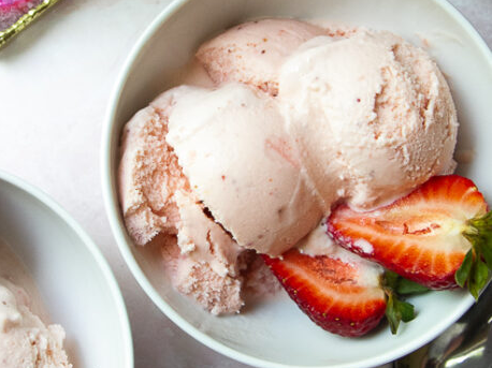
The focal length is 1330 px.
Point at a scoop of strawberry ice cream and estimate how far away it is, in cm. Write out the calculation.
Pixel: (176, 214)
Endpoints: (131, 119), (223, 312)
Apparent span = √((223 - 131)² + (312 - 119)²) = 214 px
Actual span ≈ 7.2 cm
Distance from the camera = focal length × actual span / apparent span = 1330 × 7.2 / 214 = 44.7 cm
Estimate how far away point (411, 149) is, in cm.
43.4
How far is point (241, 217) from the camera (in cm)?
43.6
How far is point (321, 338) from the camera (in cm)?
46.3
